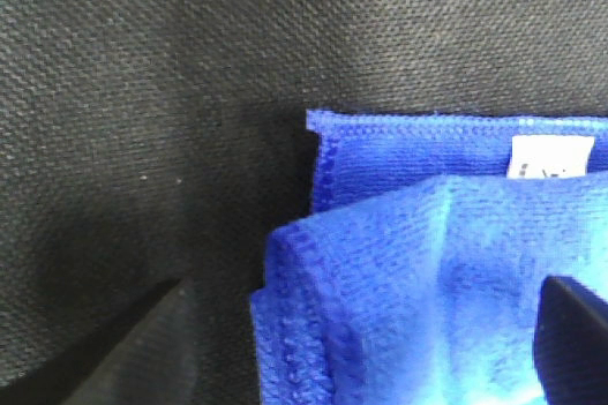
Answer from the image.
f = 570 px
1. Where's the white label relative to the claw, left or right? Tell me briefly.
Right, I think.
2. how far r the fingers from the blue cloth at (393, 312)
Tell me briefly.
0.2 inches in a straight line.
3. So how far away from us is the white label in this picture? Tell me briefly.
The camera is 6.2 inches from the white label.
